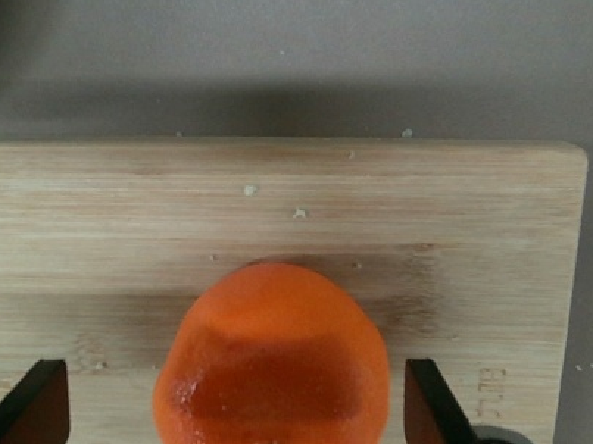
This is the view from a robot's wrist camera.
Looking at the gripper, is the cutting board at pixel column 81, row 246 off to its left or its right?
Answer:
Left
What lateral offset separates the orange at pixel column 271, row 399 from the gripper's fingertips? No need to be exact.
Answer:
0.01 m right
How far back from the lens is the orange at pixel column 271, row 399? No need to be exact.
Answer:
0.16 m
